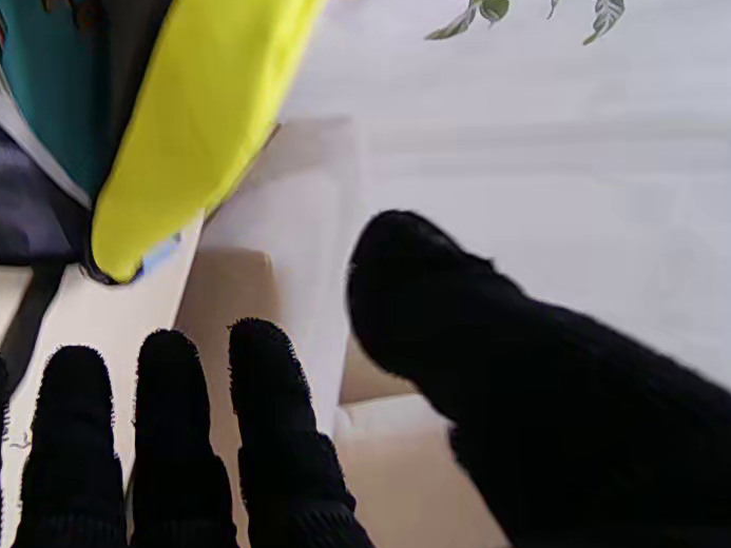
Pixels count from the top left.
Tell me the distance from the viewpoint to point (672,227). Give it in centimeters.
62.7 cm
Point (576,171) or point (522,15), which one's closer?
point (576,171)
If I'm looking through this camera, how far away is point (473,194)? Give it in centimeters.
68.5 cm
